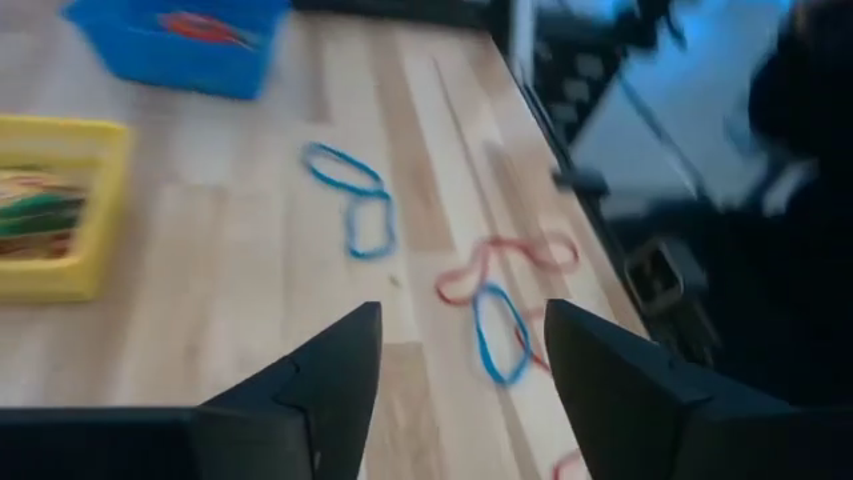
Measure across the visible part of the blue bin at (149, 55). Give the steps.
Real size ≈ 14.3 cm
Edges: (96, 50), (272, 50)
Size in pixels = 272 - 96 = 176 px
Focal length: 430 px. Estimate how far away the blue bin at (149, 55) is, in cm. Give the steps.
Distance = focal length · real size / size in pixels = 430 · 14.3 / 176 = 34.9 cm
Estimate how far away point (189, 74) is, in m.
0.379
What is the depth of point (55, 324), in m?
0.249
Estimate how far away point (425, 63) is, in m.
0.517
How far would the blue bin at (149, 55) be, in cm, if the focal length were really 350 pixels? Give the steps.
Distance = focal length · real size / size in pixels = 350 · 14.3 / 176 = 28.4 cm
